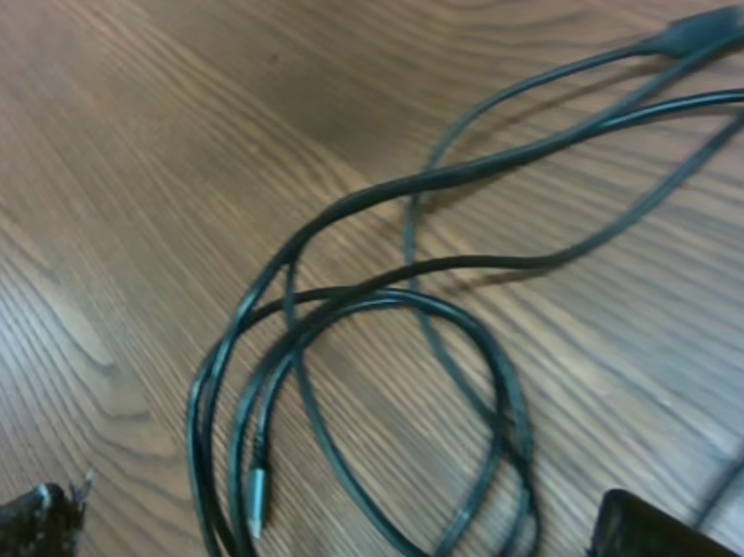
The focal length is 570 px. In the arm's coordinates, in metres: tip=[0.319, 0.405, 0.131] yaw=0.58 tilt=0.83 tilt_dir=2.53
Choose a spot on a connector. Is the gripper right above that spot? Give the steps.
Connector: at (698, 32)
Spot straight below the gripper: (476, 507)
Gap right in the picture ~ 0.102 m
Gap up in the picture ~ 0.183 m
Picture right, in the arm's axes = (cos(yaw), sin(yaw)) = (cos(0.58), sin(0.58)) = (0.836, 0.548)
Picture up, in the arm's axes = (-sin(yaw), cos(yaw)) = (-0.548, 0.836)
Move = gap right * picture right + gap up * picture up = 0.102 * (0.836, 0.548) + 0.183 * (-0.548, 0.836) = (-0.015, 0.209) m
New position = tip + move = (0.319, 0.405) + (-0.015, 0.209) = (0.304, 0.614) m
Distance to move = sqrt((-0.015)**2 + 0.209**2) = 0.210 m
Lined up (within 0.02 m)? 0.210 >= 0.02, so no
